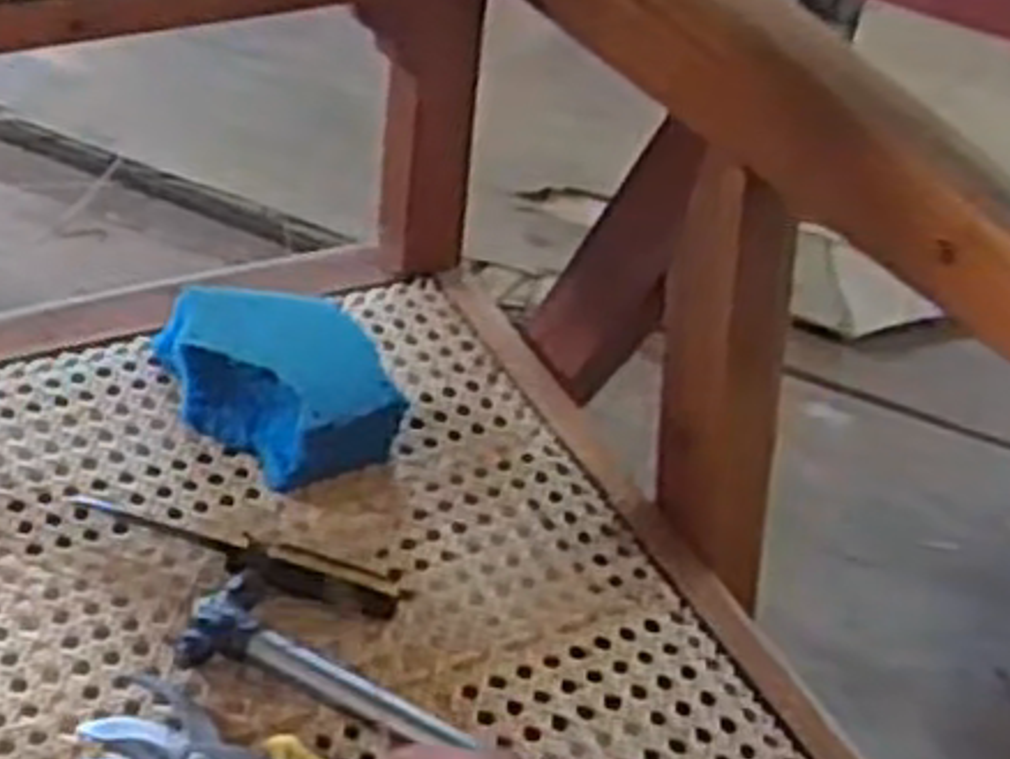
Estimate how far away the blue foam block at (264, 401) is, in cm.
81.6
